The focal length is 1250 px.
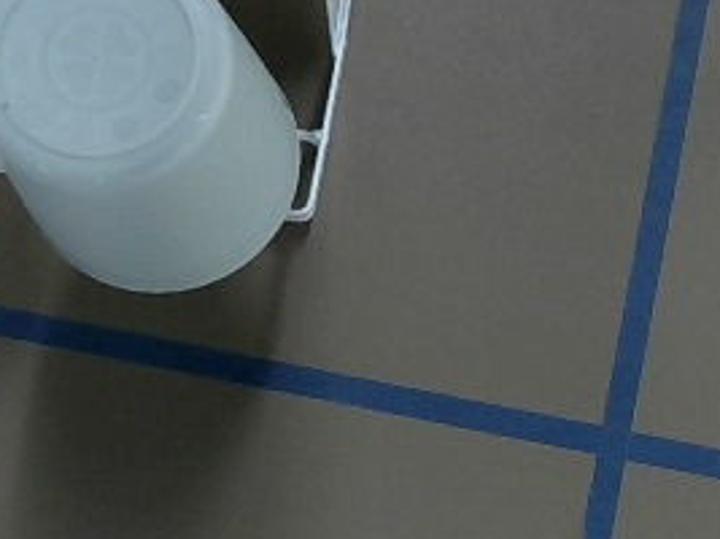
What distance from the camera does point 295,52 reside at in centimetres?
43.1

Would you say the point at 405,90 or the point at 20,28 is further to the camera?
the point at 405,90

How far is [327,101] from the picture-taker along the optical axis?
1.406 ft

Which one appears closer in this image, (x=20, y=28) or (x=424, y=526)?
(x=20, y=28)

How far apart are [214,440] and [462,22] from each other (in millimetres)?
166

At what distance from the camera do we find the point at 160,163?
26.6 cm

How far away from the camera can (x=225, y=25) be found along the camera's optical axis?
0.891 feet

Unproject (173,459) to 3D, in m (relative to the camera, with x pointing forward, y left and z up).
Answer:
(0.415, 0.062, -0.063)

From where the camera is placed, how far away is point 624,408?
41.4cm

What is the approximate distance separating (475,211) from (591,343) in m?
0.06

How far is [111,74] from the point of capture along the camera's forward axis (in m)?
0.27

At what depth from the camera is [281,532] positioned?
1.351 ft

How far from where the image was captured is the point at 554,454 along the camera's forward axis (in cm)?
41.3

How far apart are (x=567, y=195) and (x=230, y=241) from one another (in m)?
0.15

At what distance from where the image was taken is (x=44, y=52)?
26.5 cm

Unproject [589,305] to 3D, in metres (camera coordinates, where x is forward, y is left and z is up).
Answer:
(0.419, -0.077, -0.012)

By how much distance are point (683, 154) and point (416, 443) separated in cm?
13.4

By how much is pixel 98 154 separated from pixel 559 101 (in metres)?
0.21

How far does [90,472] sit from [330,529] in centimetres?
8.1

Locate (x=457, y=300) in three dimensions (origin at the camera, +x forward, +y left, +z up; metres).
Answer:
(0.420, -0.033, -0.010)
